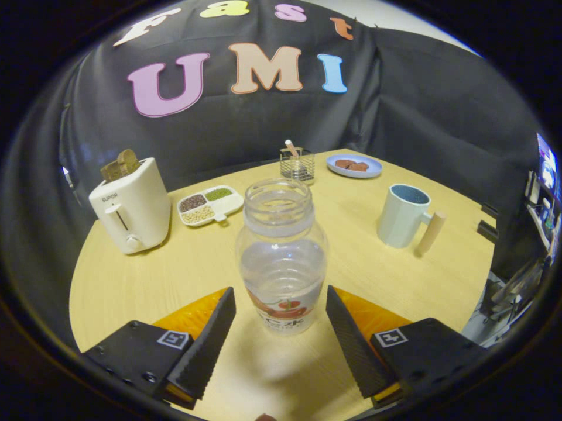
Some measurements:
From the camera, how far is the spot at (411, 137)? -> Approx. 36.2 inches
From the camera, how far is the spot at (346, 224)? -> Approx. 14.7 inches
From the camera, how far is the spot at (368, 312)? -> Approx. 3.7 inches
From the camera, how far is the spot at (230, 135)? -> Approx. 26.7 inches
